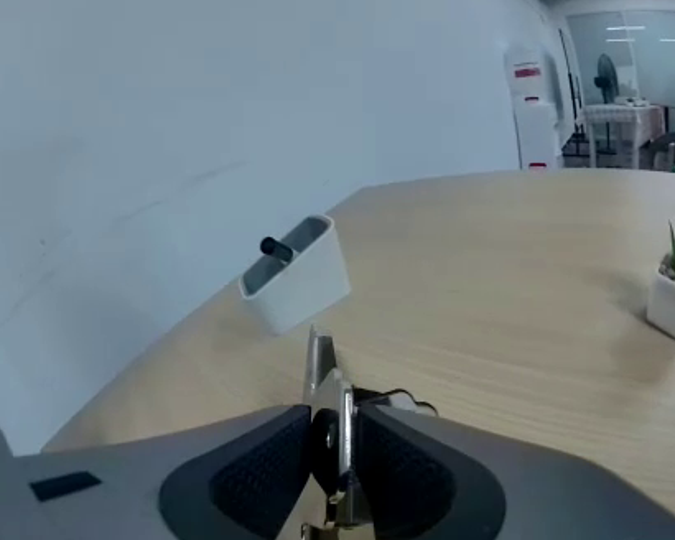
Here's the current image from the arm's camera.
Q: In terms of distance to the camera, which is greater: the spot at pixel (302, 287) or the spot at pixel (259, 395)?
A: the spot at pixel (302, 287)
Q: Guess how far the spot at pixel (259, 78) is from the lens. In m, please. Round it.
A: 0.59 m
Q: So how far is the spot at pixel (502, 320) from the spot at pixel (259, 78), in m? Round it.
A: 0.79 m
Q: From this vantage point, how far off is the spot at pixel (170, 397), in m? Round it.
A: 0.25 m
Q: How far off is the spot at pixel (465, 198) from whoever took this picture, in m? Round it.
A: 0.44 m
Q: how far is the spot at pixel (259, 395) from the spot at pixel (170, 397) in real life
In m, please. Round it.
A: 0.14 m
